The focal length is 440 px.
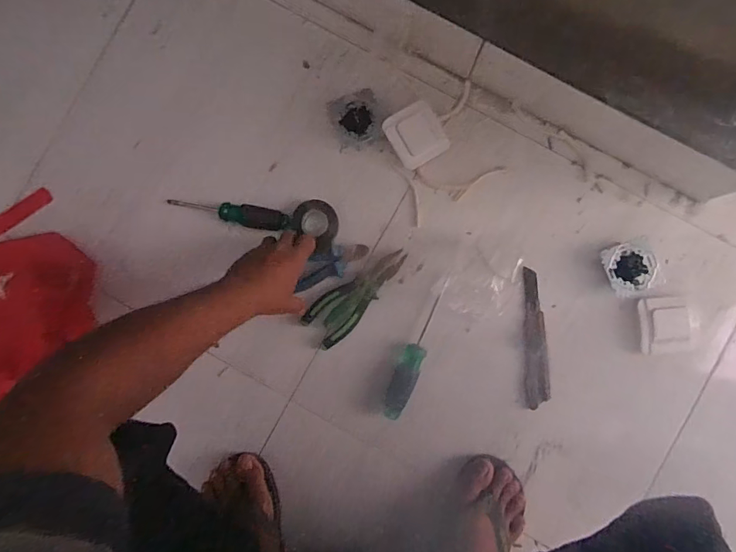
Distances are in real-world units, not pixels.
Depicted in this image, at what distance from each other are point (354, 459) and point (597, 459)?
0.342 meters

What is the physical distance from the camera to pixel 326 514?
62.5 centimetres

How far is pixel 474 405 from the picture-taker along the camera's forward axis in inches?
24.58

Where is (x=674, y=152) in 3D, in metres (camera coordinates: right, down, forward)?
(0.435, -0.176, 0.621)

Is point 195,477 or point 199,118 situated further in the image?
point 199,118

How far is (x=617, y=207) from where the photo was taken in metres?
0.629

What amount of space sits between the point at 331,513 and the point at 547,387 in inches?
13.90

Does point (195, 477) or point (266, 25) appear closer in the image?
point (195, 477)

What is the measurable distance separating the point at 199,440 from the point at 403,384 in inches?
11.65

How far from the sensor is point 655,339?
599 mm

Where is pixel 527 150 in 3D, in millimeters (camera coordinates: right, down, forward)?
(232, -182, 638)

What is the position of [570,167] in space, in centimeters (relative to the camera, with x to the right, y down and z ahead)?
(29.3, -15.7, 63.5)

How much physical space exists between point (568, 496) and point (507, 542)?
0.111 meters

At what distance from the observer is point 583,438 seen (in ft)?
2.021

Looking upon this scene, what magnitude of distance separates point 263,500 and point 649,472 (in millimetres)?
539

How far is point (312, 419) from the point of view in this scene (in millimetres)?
652

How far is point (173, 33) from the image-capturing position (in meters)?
0.674

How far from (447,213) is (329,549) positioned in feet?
1.649

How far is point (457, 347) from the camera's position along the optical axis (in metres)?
0.626

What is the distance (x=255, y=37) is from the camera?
670 mm
